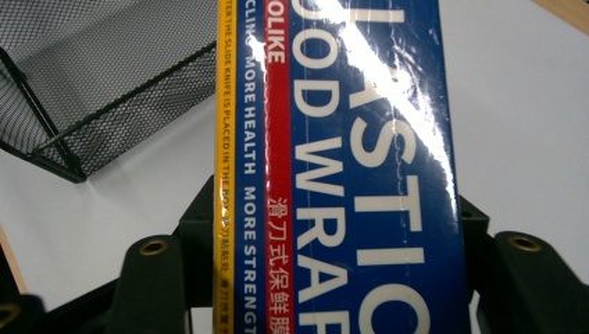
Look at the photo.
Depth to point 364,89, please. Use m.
0.058 m from the camera.

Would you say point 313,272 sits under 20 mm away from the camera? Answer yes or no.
no

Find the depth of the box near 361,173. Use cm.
Maybe 5.6 cm.

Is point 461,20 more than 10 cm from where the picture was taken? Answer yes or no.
yes

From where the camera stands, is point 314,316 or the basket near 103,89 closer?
That would be point 314,316.

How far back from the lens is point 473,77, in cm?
Around 27.0 cm.

